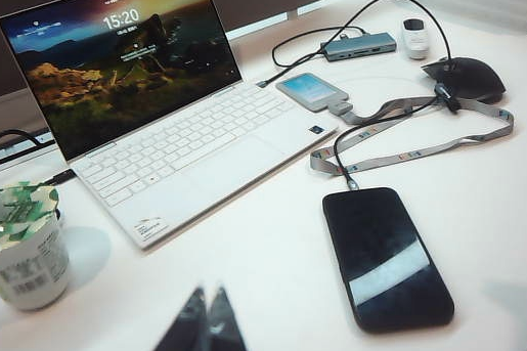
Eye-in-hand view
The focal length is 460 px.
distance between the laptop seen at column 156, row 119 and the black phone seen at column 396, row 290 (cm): 41.8
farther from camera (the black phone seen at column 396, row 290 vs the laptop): laptop
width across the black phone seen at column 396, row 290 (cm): 8.4
